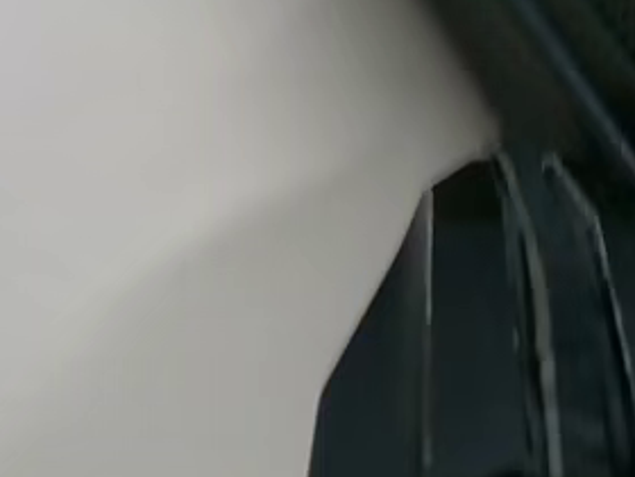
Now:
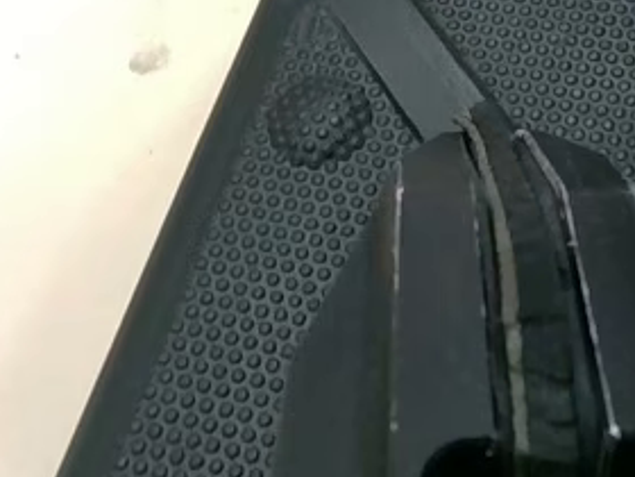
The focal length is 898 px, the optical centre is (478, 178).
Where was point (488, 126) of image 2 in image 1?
on the gripper
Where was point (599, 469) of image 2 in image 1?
on the gripper
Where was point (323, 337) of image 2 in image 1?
on the gripper
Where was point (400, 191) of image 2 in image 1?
on the gripper
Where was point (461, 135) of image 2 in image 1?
on the gripper
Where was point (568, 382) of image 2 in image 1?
on the gripper
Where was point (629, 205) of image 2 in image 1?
on the gripper
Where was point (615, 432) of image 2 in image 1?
on the gripper
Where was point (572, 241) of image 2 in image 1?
on the gripper
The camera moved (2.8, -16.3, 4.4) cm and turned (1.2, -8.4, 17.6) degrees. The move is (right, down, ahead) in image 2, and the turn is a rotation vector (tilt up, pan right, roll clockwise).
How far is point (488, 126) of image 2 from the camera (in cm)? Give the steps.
Same point in image 1: it moves with the camera, so can't triangulate
Depth ≈ 9.0 cm
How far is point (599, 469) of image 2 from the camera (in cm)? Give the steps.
Same point in image 1: it moves with the camera, so can't triangulate
Depth ≈ 5.7 cm
